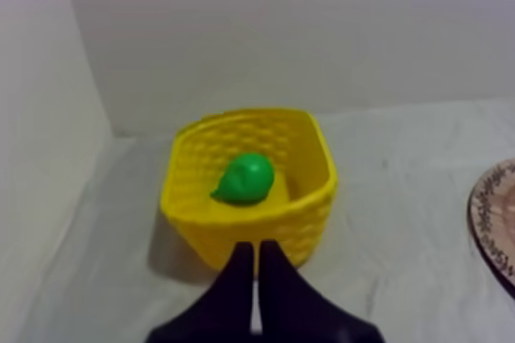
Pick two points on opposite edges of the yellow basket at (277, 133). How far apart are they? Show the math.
Physical size ≈ 18.7 cm
Edges: (162, 192), (335, 185)
Size in the image = √((335 - 162)² + (192 - 185)²) = 173 px
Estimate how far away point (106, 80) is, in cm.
68.1
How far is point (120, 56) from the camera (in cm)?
65.1
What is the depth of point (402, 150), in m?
0.582
